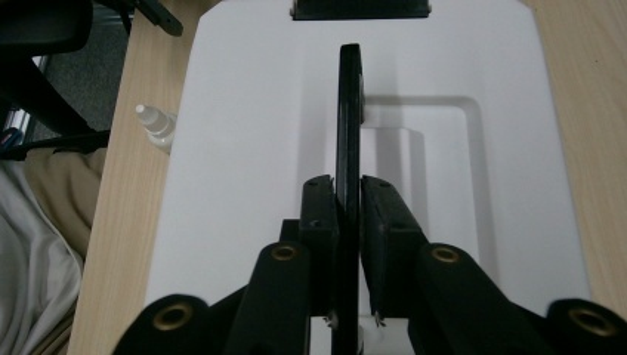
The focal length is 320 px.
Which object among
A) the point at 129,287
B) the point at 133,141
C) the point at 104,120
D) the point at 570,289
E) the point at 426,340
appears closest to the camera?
the point at 426,340

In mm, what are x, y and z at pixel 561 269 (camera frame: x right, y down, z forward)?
(98, 37, 126)

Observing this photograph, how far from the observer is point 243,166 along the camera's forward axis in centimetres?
14.9

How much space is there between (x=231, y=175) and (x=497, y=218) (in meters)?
0.118

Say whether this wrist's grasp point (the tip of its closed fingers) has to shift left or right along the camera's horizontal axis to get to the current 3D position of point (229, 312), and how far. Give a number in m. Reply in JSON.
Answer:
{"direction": "left", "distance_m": 0.025}

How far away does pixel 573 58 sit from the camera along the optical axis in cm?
30.4

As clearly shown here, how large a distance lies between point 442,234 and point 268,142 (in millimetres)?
89

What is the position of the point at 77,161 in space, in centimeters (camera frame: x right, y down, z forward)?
(-29.6, -1.9, 40.2)

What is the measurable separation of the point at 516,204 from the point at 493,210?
0.033ft

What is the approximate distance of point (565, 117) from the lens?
289mm

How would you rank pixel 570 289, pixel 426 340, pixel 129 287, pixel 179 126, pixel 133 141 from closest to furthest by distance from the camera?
pixel 426 340, pixel 570 289, pixel 179 126, pixel 129 287, pixel 133 141

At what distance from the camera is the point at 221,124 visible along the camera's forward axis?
0.511 ft

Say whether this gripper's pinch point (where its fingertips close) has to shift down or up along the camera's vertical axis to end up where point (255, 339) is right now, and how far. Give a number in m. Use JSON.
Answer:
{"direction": "down", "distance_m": 0.019}

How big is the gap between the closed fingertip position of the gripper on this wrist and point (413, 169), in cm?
5.3

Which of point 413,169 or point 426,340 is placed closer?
point 426,340

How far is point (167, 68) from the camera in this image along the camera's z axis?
336mm

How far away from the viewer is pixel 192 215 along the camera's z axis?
0.471 feet

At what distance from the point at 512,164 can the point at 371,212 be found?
9.1 cm

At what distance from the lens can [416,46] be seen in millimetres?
164

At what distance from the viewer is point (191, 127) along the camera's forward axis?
156 mm

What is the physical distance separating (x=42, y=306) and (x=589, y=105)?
592 millimetres

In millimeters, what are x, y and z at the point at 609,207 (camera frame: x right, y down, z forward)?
(247, 25, 265)

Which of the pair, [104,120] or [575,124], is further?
[104,120]

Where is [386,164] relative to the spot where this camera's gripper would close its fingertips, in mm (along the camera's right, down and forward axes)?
(25, -12, 36)

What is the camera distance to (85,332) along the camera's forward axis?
27.0cm

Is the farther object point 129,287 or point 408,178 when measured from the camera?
point 129,287
